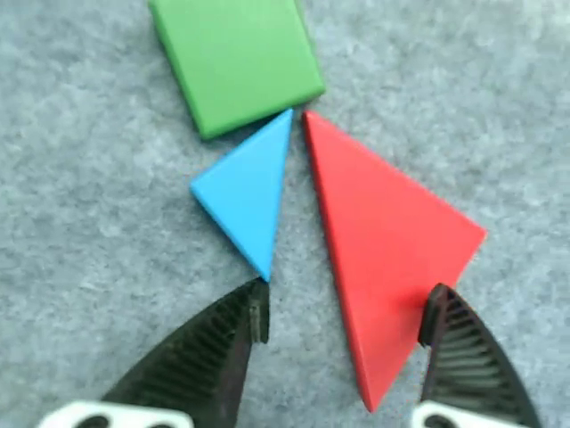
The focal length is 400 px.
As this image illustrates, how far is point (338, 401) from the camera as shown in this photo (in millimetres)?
135

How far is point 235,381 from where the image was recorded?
9.6 centimetres

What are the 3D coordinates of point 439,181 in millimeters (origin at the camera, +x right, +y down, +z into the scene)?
(47, -11, 131)

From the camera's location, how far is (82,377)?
4.61 inches

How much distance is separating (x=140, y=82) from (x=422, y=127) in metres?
0.085

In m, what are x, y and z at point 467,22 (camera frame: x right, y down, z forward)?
(0.053, -0.059, 0.125)

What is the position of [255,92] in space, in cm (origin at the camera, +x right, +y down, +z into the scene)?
(-1.1, -3.3, 10.8)

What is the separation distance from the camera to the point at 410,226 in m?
0.125

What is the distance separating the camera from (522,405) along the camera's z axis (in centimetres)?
7.8

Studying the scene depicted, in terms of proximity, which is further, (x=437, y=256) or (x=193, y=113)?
(x=437, y=256)

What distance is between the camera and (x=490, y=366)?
0.290 feet

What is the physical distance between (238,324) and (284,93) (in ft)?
0.205

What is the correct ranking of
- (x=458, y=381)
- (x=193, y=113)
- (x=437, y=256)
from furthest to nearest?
1. (x=437, y=256)
2. (x=193, y=113)
3. (x=458, y=381)

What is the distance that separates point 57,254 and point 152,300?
0.028m

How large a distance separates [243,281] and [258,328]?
1.7 cm

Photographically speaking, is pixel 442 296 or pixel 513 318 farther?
pixel 513 318

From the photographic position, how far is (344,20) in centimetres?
11.8

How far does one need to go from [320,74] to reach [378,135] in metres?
0.027

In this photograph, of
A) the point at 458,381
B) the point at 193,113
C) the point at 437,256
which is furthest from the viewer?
the point at 437,256

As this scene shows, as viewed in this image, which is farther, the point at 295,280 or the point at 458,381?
the point at 295,280

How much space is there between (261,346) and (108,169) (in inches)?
2.71

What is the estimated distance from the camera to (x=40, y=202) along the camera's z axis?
0.108m

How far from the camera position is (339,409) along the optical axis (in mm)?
135
